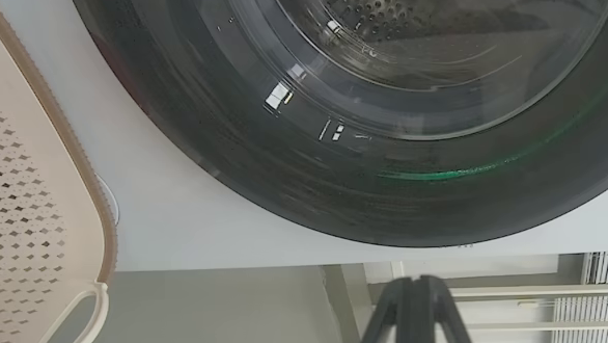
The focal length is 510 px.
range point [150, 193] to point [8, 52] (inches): 6.7
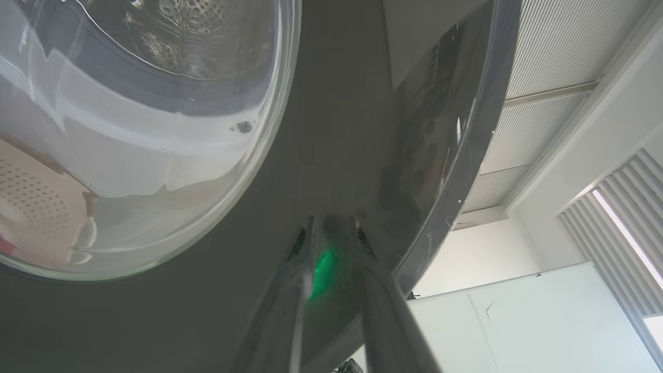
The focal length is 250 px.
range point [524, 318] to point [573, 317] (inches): 10.5
